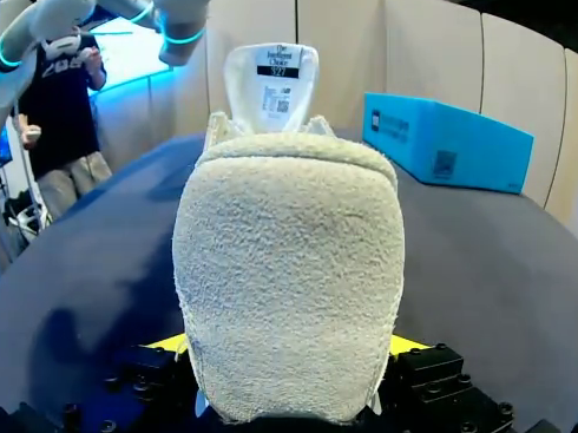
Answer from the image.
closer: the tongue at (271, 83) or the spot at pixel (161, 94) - The tongue at (271, 83).
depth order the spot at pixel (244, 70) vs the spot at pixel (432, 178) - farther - The spot at pixel (432, 178).
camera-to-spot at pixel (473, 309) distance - 6 inches.
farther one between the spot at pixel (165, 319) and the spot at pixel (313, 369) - The spot at pixel (165, 319).
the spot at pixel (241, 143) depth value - 2 inches.
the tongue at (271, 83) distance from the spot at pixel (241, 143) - 5 inches.
